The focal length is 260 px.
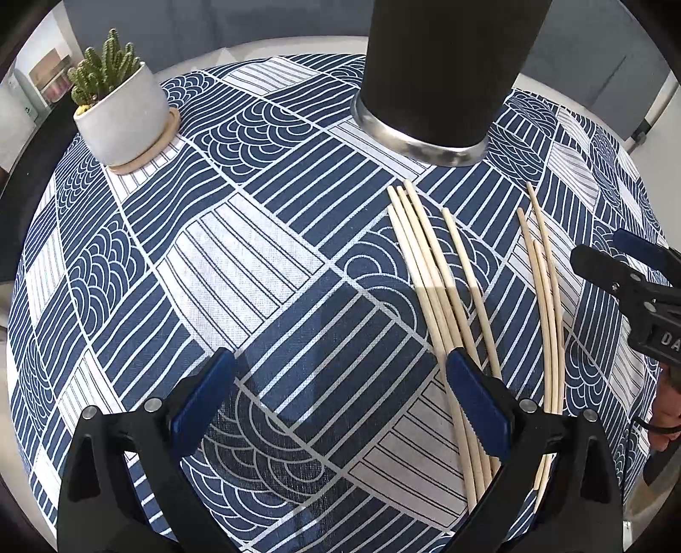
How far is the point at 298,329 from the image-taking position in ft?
0.392

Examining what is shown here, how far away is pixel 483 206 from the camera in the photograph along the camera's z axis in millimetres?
150

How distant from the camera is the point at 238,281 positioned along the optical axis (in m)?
0.126

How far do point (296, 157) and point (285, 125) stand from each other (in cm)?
3.8

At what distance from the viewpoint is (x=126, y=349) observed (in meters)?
0.108

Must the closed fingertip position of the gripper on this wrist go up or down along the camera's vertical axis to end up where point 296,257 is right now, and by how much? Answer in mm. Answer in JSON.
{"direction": "up", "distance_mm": 45}

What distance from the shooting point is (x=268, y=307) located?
0.401ft

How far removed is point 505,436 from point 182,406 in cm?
9.9

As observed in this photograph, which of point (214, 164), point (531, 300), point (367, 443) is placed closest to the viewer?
point (367, 443)

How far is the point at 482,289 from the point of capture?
13.1 cm

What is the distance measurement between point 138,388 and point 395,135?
224 millimetres

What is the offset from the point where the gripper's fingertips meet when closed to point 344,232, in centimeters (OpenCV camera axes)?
(0.3, -5.9, 0.8)

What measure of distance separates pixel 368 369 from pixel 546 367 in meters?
0.112

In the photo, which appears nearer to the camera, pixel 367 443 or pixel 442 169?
pixel 367 443

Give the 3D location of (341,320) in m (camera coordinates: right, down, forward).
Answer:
(0.001, 0.020, 0.122)

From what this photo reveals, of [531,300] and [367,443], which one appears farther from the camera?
[531,300]

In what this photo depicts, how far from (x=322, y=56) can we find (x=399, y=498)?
1.244 ft

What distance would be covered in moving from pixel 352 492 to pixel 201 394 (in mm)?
84

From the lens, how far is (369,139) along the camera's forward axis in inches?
6.49

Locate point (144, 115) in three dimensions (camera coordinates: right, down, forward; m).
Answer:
(-0.145, -0.120, 0.124)

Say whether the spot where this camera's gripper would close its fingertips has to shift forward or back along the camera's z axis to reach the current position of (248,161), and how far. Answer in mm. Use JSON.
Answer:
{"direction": "forward", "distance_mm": 23}

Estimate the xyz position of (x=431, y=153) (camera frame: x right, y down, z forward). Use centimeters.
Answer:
(6.3, -8.5, 15.7)

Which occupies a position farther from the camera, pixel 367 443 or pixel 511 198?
pixel 511 198

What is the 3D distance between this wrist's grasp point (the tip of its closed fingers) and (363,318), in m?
0.020

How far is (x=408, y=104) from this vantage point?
0.133 meters

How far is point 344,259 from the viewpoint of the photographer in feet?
0.436

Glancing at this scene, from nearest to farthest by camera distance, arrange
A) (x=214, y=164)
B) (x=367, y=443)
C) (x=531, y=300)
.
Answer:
(x=367, y=443)
(x=531, y=300)
(x=214, y=164)
